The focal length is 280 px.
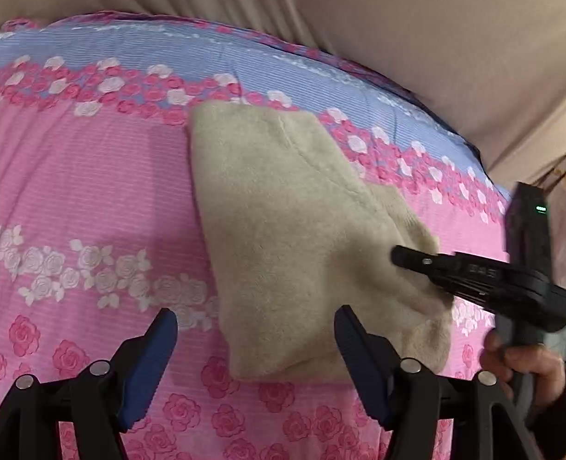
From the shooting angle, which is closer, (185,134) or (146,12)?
(185,134)

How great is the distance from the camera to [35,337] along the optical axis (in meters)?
0.17

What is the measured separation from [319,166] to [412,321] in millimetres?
184

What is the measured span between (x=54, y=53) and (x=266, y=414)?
0.61 m

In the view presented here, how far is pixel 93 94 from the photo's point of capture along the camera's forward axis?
0.969 feet

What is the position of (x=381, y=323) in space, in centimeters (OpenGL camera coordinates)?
(9.2, -8.4, -24.1)

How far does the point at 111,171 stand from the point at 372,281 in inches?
11.48

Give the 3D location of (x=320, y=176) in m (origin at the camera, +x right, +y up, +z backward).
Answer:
(0.038, 0.053, -0.281)

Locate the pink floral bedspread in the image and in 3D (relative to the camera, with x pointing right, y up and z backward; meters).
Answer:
[38, 193], at (-0.258, 0.041, -0.219)

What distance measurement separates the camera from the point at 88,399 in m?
0.06

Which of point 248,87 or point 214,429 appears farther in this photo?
point 248,87

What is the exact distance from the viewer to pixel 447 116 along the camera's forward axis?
57.6 cm

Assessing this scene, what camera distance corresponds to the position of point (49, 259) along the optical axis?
0.665 ft

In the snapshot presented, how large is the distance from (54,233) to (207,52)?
0.38 m

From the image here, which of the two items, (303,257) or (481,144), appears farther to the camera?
(481,144)

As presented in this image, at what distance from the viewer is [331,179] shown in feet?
0.94

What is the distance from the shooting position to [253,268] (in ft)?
0.74

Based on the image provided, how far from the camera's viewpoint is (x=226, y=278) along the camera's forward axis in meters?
0.23

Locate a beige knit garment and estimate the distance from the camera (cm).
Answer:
[292,230], 24.4 cm
